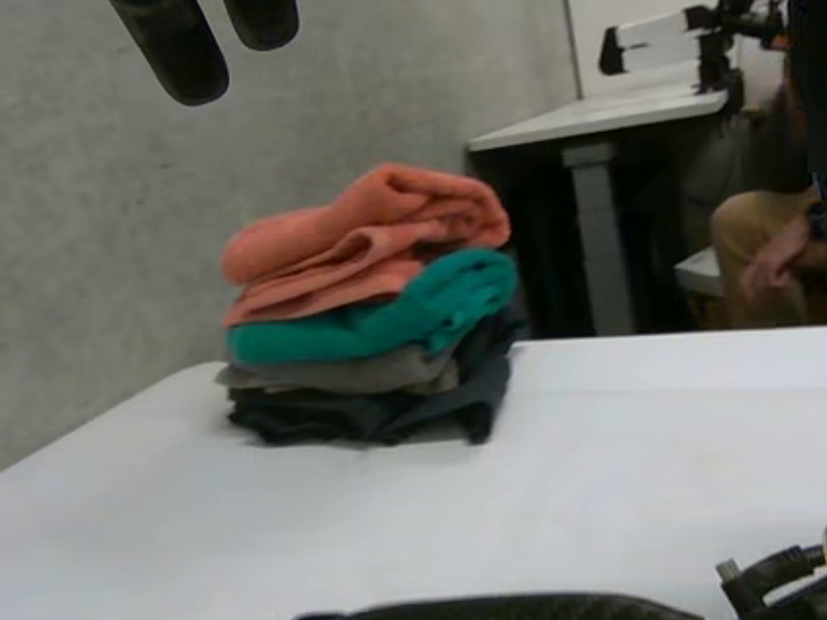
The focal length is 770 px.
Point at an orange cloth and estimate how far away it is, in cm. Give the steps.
Pixel: (308, 261)
Endpoints: (239, 296), (486, 186)
Apparent span = sqrt((486 - 239)**2 + (296 - 186)**2) = 270 px
Physical span ~ 22.9 cm
Distance from the camera = focal length * physical span / apparent span = 770 * 22.9 / 270 = 65.3 cm
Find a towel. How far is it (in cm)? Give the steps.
Pixel: (469, 285)
Endpoints: (260, 364), (517, 278)
Apparent span = sqrt((517 - 260)**2 + (364 - 278)**2) = 271 px
Physical span ~ 23.4 cm
Distance from the camera = focal length * physical span / apparent span = 770 * 23.4 / 271 = 66.5 cm
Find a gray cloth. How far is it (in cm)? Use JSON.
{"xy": [404, 369], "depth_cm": 59.2}
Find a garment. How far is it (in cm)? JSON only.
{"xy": [749, 218], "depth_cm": 152.2}
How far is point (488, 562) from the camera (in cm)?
43.9
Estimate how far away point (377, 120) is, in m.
1.443
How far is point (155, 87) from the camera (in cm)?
94.9
